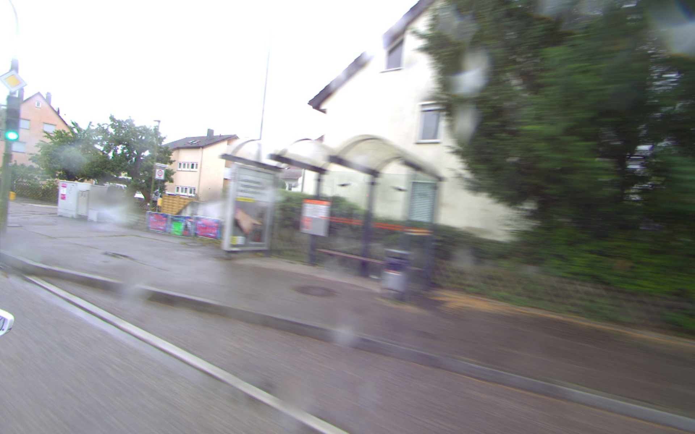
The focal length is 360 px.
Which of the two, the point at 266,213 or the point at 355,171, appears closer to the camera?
the point at 355,171

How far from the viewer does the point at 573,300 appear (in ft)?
20.4

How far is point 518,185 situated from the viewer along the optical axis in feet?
21.6

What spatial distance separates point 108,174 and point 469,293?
3380 centimetres

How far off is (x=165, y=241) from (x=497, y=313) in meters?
9.22

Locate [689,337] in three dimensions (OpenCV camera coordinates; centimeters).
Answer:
(514, 161, 541)

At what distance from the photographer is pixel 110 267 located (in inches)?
252

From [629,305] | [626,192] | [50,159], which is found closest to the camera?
[629,305]

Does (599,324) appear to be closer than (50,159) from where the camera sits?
Yes

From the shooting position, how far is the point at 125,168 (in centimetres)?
2939

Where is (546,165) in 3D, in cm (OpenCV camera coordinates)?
(291, -87, 527)

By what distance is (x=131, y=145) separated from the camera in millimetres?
29244

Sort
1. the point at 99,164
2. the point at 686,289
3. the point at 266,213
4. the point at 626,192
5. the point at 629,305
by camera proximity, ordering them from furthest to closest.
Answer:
the point at 99,164 > the point at 266,213 > the point at 626,192 > the point at 629,305 > the point at 686,289

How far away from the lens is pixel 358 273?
8114mm

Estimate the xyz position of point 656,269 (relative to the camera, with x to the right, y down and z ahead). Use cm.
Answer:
(491, 65, 570)

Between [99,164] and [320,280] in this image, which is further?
[99,164]

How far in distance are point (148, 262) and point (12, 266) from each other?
2.07m

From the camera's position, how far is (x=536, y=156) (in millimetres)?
5554

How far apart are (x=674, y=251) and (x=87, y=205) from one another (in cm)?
1881

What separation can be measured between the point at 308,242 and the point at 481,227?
18.8 ft

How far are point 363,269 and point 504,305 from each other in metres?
2.94

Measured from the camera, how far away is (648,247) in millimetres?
5755

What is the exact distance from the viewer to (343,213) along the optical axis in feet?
30.5
